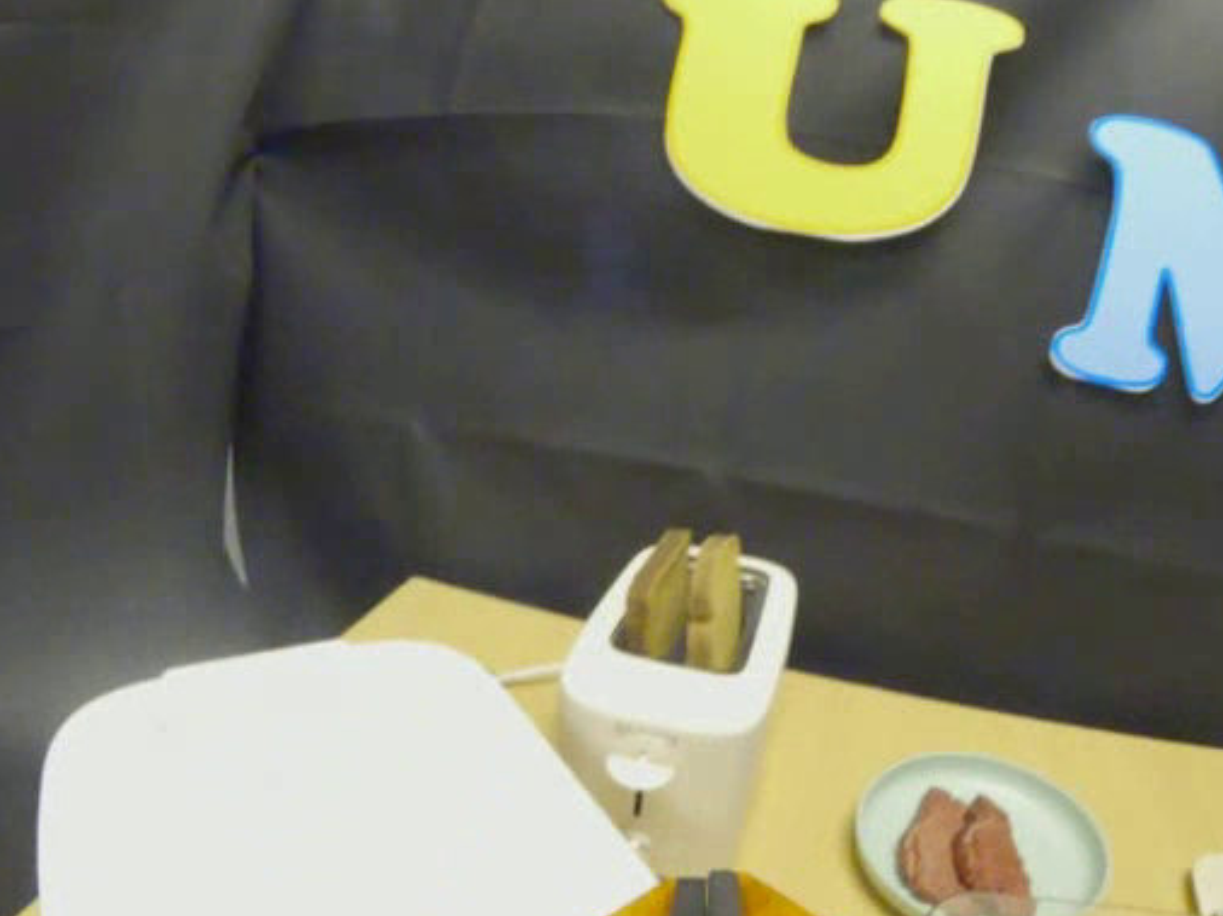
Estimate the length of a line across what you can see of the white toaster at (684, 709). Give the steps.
Real size ≈ 14.0 cm
Endpoints: (562, 678), (763, 730)
Size in pixels = √((763 − 562)² + (730 − 678)²) = 208 px
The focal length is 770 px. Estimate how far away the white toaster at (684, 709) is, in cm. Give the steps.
Distance = focal length × real size ÷ size in pixels = 770 × 14.0 ÷ 208 = 51.8 cm
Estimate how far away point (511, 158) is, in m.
0.712
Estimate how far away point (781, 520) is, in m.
0.809
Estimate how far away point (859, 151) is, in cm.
65.3
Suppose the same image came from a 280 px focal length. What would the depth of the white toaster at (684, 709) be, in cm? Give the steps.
Distance = focal length × real size ÷ size in pixels = 280 × 14.0 ÷ 208 = 18.8 cm
